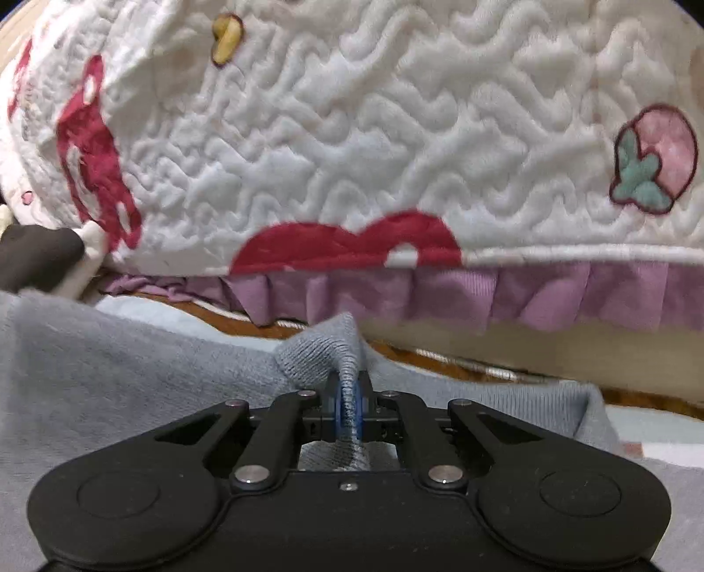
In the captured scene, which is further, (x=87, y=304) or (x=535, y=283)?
(x=87, y=304)

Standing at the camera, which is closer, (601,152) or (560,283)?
(601,152)

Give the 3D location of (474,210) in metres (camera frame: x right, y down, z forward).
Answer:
(0.075, -0.058, 0.177)

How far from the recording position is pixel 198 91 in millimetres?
189

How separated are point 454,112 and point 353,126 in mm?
60

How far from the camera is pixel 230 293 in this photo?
293mm

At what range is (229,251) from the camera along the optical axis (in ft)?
0.860

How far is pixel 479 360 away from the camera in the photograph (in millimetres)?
235

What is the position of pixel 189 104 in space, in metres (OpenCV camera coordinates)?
(-0.123, -0.158, 0.197)

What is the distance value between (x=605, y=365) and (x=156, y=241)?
16.53 inches

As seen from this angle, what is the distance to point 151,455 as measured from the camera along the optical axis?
56mm

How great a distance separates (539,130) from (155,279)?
385 millimetres

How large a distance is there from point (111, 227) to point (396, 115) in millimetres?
350

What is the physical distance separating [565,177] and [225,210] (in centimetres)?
24.0

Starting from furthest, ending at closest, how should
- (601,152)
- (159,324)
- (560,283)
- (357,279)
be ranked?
(159,324) > (357,279) > (560,283) > (601,152)

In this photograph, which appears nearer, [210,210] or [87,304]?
[210,210]

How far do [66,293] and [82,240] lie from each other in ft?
0.223

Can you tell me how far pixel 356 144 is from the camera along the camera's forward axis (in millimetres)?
181

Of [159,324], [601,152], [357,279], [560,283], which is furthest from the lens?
[159,324]

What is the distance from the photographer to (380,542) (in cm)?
4.1

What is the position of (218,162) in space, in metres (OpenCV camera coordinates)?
(-0.098, -0.111, 0.218)

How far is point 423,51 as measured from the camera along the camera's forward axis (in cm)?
13.5

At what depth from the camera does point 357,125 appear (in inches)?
6.82
